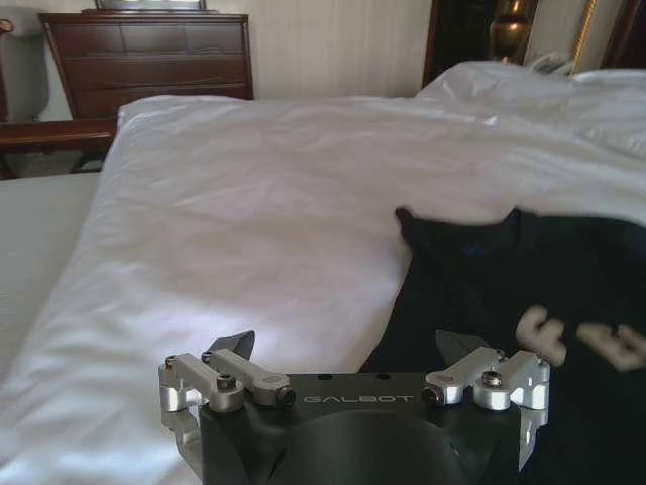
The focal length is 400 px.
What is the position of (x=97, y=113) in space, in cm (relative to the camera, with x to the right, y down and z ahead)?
(-144.2, -85.5, 249.8)

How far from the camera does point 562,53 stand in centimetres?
214.4

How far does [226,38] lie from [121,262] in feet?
8.226

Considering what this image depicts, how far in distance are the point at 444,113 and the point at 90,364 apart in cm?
115.1

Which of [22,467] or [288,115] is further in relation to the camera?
[288,115]

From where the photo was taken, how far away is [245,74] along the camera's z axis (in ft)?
8.715

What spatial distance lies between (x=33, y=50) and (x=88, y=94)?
0.357 m

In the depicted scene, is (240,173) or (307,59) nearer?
(240,173)

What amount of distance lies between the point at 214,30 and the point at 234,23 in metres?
0.135

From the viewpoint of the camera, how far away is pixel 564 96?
1.052 m

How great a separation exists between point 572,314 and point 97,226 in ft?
1.938

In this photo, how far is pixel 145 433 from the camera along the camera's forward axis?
0.901 ft

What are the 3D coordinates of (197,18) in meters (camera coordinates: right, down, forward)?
(-0.786, -1.414, 2.425)

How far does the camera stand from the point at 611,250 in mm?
474

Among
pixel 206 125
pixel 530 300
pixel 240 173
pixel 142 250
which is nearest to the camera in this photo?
pixel 530 300

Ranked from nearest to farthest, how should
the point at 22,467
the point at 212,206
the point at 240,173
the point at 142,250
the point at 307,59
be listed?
1. the point at 22,467
2. the point at 142,250
3. the point at 212,206
4. the point at 240,173
5. the point at 307,59

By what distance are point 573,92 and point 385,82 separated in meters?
2.613

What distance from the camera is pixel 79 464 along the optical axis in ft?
0.839

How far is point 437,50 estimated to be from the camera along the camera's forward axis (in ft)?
10.782

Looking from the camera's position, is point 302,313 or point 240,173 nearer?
point 302,313

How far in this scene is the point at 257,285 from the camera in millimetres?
411

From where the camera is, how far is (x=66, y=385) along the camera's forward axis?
309 millimetres

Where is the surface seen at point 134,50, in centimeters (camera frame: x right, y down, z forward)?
(-116.0, -121.1, 240.2)
